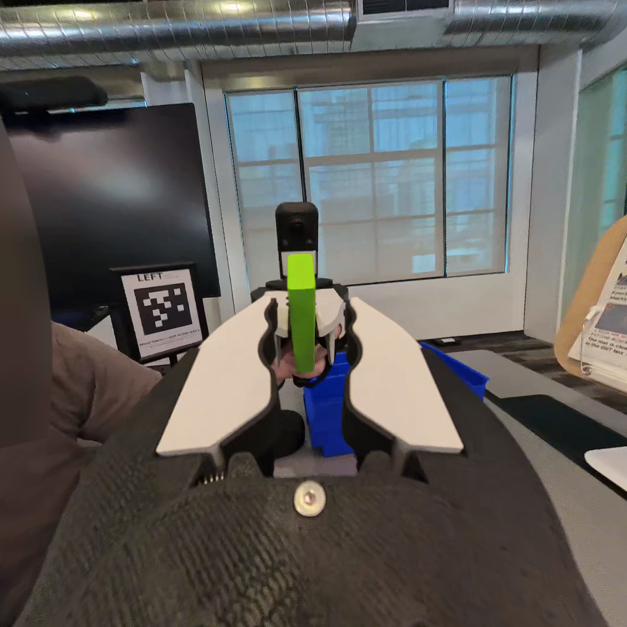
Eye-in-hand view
[request] If you measured from the camera, would pixel <91, 283> or pixel <579, 141> be closer?
[reply] pixel <91, 283>
[request] If you measured from the camera, would pixel <121, 135> or pixel <105, 362> be closer?
[reply] pixel <105, 362>
[request] If you measured from the camera, would pixel <301, 464> or pixel <542, 96> be closer?
[reply] pixel <301, 464>
[request] i need the depth for pixel <614, 448>
Measure in m.
[reply] 0.39
